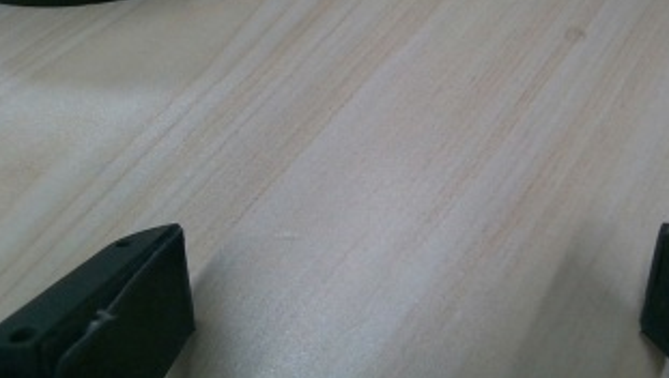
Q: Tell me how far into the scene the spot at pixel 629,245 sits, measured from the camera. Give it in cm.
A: 10.3 cm
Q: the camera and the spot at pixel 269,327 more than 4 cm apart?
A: Yes
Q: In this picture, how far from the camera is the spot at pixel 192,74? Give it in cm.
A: 13.4 cm
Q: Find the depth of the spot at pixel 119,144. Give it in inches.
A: 4.9 in
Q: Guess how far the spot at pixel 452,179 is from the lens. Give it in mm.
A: 114 mm
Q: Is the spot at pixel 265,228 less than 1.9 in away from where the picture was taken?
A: No
